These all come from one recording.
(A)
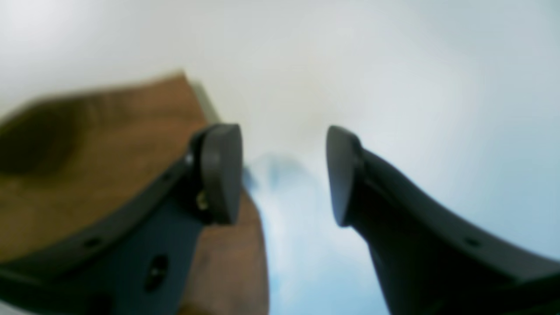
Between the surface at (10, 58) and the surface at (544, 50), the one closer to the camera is the surface at (10, 58).
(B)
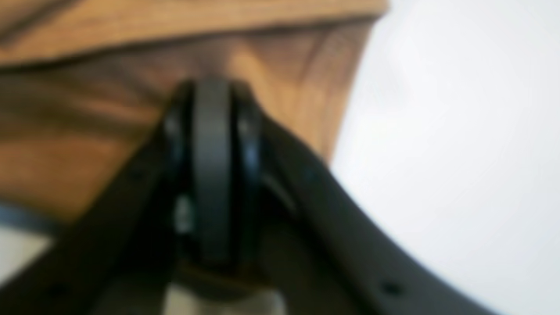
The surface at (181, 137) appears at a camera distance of 9 cm.
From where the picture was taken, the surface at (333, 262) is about 7 cm away.
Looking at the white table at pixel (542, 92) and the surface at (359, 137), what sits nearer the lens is the surface at (359, 137).
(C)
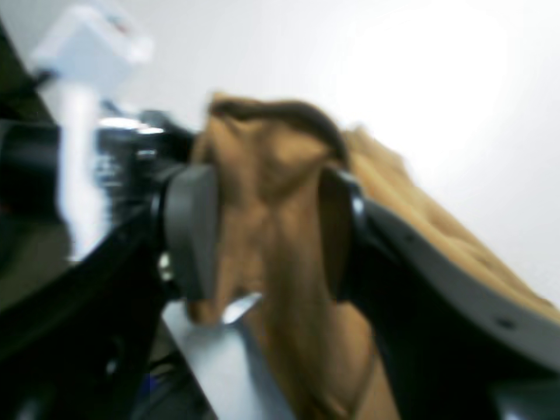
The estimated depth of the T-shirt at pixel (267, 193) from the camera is 21 cm.
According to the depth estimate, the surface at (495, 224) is 21 cm from the camera.
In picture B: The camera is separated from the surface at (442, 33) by 16 cm.
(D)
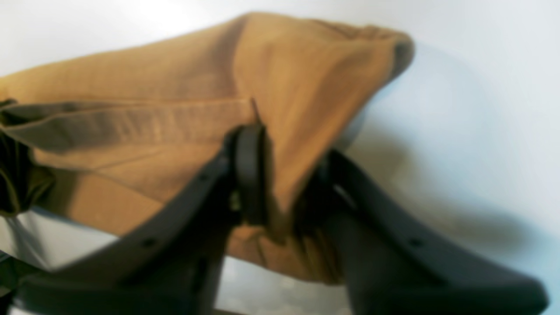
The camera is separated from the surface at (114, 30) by 15 cm.
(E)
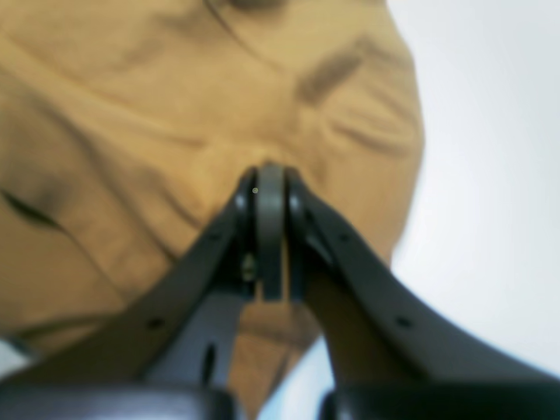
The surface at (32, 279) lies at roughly 16 cm from the camera.
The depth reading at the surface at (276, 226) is 9 cm.
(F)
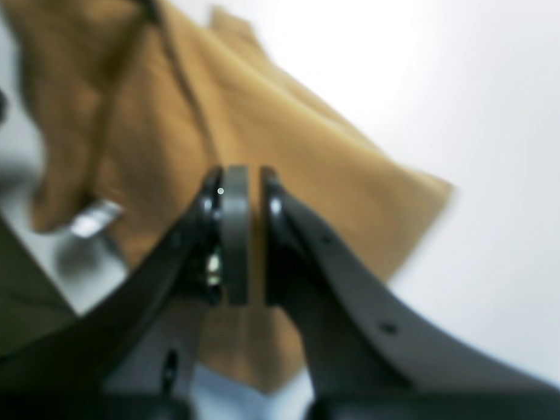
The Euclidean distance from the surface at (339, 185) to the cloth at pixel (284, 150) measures 4 cm.
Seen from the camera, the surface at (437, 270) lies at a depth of 21 cm.
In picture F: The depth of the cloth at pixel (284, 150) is 20 cm.
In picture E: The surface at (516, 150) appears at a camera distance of 23 cm.
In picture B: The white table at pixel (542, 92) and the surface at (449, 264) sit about 7 cm from each other.
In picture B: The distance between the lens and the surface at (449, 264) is 15 cm.
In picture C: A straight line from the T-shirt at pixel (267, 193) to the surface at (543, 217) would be 17 cm long.
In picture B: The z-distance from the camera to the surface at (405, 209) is 15 cm.
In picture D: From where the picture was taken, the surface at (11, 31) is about 18 cm away.
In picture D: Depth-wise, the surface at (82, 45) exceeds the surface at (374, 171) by 5 cm.
